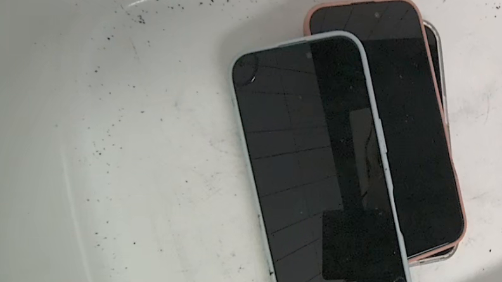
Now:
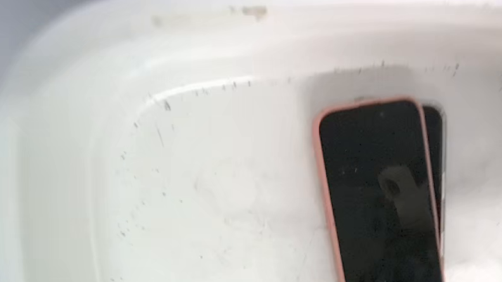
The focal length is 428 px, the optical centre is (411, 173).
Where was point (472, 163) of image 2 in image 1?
[474, 92]
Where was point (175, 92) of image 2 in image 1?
[149, 5]
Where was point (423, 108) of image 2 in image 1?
[415, 27]
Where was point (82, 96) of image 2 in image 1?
out of view
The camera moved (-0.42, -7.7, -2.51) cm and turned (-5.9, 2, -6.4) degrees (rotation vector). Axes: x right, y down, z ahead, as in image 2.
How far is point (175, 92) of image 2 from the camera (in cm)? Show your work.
Match in image 1: (149, 5)
Lens distortion: small, but non-square pixels can throw off triangulation
Depth ≈ 23.0 cm
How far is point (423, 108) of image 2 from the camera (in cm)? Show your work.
Match in image 1: (415, 27)
Lens distortion: small, but non-square pixels can throw off triangulation
Depth ≈ 30.0 cm
